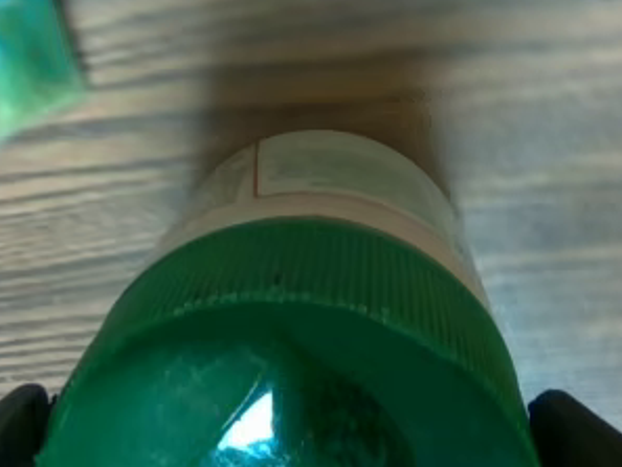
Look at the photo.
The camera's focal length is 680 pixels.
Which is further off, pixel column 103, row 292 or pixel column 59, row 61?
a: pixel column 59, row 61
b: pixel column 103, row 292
b
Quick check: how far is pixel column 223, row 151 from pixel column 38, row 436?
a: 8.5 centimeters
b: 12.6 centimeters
a
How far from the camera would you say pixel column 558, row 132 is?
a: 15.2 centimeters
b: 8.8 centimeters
a
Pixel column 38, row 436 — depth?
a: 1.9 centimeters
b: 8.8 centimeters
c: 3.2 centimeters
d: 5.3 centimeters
b
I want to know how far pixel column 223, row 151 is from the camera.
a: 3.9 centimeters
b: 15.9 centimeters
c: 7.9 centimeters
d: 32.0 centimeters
b
